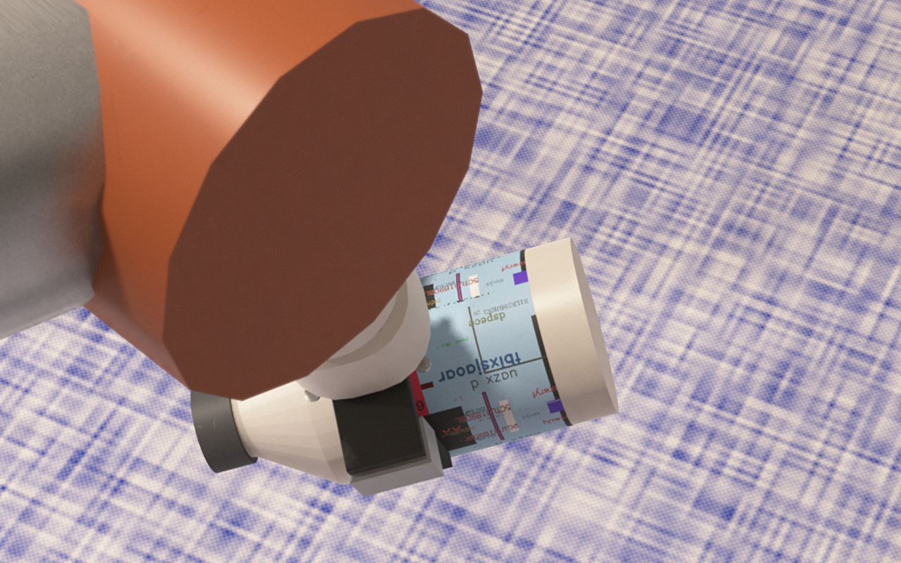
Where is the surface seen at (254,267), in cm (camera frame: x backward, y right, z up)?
(-47.0, -4.1, 0.3)

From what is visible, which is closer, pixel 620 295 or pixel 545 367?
pixel 545 367

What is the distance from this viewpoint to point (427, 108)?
1.606 feet

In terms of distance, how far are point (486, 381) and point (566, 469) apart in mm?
231

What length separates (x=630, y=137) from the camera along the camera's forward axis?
1.044 metres

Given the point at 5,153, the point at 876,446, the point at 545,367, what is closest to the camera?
the point at 5,153

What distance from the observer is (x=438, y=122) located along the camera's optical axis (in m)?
0.496

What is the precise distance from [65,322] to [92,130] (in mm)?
531

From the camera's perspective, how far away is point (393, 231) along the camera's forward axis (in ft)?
1.663

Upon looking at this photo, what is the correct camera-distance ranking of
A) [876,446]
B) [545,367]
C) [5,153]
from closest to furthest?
[5,153] → [545,367] → [876,446]

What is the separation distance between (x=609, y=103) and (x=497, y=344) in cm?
38.4

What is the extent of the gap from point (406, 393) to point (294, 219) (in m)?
0.198

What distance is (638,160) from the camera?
103.4 centimetres

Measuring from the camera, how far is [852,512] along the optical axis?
90.4 cm

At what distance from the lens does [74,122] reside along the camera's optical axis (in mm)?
448

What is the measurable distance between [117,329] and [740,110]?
615 mm

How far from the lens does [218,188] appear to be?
444 millimetres

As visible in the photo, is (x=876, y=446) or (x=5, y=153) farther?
(x=876, y=446)

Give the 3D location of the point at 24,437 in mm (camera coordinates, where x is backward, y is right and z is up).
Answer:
(-930, -177, -65)

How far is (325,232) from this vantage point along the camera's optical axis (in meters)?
0.485

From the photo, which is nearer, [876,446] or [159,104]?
[159,104]

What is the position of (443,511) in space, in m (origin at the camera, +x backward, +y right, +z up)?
(-0.905, -0.003, -0.093)

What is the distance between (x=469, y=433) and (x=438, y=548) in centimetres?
19.7
